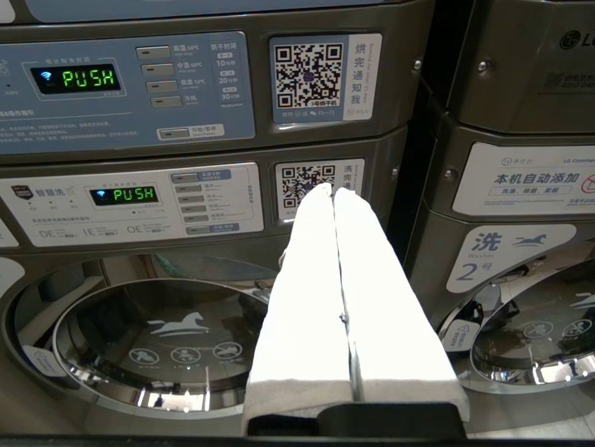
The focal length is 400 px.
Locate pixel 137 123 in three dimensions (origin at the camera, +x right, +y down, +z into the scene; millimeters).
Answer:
(-154, -96, 393)

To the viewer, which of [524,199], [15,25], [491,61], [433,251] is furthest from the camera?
[433,251]

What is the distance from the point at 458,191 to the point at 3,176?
52.6 cm

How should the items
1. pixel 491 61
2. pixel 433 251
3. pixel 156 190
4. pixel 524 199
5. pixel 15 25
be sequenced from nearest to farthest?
1. pixel 15 25
2. pixel 491 61
3. pixel 156 190
4. pixel 524 199
5. pixel 433 251

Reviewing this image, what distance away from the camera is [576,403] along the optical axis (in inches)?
42.57

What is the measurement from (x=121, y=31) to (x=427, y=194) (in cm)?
41.1

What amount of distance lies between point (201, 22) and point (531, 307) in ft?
2.312

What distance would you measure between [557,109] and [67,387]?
0.926 meters

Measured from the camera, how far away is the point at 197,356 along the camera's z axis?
751 mm

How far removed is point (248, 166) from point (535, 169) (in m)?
0.340

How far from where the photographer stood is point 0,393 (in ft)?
2.698

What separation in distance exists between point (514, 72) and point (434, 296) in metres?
0.380

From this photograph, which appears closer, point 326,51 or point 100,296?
point 326,51

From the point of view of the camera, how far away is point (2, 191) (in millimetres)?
443

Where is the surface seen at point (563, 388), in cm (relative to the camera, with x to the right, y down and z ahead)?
(65.4, 40.6, 98.6)

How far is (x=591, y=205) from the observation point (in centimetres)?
52.7

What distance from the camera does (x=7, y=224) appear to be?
1.574 feet

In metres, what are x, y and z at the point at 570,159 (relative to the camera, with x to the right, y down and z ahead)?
(0.319, -0.074, 0.473)

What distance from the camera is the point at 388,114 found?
43.1 cm

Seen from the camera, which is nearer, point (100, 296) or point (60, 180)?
point (60, 180)

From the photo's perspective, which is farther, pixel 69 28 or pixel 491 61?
pixel 491 61

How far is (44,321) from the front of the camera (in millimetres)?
650

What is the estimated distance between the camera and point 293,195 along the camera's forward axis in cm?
49.0
